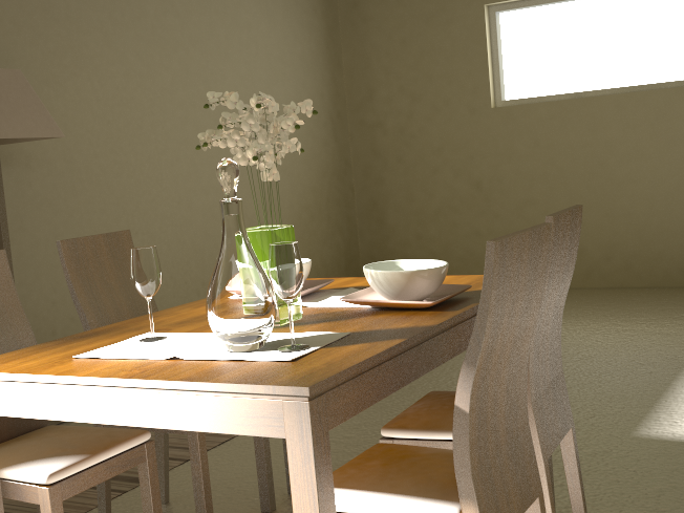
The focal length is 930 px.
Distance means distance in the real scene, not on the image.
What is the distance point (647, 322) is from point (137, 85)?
3612 millimetres

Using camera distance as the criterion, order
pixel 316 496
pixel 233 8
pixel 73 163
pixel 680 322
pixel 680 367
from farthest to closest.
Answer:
pixel 233 8 > pixel 680 322 > pixel 73 163 > pixel 680 367 > pixel 316 496

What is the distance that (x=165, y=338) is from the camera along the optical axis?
7.60ft

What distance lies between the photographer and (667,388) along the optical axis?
4364 millimetres

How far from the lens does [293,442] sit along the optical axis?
1729mm

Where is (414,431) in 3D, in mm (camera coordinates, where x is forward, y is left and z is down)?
(2467, -194, 465)

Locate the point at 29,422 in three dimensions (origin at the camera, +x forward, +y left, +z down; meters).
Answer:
(2.81, 0.94, 0.50)

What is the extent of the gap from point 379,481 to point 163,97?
15.1 feet

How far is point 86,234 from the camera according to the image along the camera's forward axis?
18.3 feet

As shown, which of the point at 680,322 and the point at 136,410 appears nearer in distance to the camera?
the point at 136,410

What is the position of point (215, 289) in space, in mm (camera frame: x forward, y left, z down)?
(2021, 274, 71)

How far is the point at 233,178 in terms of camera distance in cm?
203

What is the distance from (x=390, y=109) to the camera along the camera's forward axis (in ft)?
26.9

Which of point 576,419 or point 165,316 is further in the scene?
point 576,419

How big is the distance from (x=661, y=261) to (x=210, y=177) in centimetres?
353

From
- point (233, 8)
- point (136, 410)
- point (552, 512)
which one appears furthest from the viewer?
point (233, 8)

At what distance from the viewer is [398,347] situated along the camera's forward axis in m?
2.01

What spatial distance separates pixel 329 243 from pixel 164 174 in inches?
86.5

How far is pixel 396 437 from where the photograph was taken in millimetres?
2512

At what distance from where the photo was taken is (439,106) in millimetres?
7956

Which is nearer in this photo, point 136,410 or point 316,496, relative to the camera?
point 316,496

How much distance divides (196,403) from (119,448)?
85cm

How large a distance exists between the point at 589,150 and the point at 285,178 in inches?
95.7
